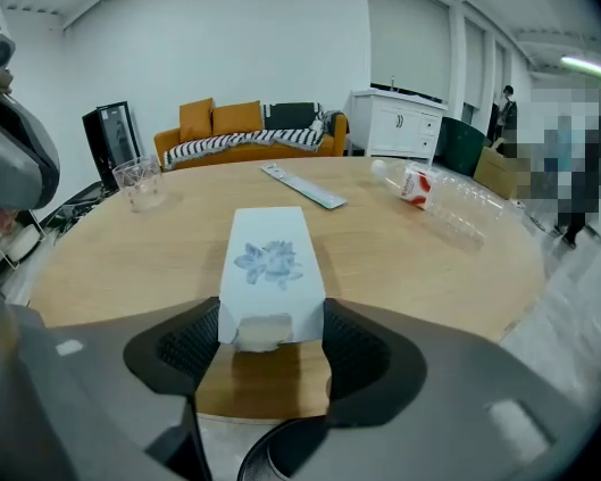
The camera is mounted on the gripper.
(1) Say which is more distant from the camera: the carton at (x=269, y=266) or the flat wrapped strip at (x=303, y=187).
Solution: The flat wrapped strip.
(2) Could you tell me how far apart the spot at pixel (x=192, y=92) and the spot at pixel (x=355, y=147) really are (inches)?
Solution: About 80.3 in.
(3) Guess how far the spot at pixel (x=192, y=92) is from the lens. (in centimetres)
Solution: About 122.4 cm.
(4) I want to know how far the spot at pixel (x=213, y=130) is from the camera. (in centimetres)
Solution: About 137.9 cm.
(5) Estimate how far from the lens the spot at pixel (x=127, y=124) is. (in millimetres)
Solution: About 1137 mm.
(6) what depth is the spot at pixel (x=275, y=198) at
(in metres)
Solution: About 0.275 m.
